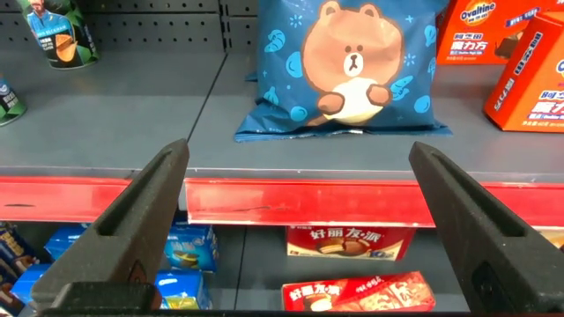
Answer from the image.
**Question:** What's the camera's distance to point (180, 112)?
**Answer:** roughly 329 mm

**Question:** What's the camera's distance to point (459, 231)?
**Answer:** roughly 89 mm

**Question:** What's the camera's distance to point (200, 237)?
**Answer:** roughly 565 mm

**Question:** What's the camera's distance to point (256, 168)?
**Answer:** roughly 254 mm

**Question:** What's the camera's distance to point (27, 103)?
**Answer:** roughly 343 mm

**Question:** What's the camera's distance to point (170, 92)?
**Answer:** roughly 365 mm

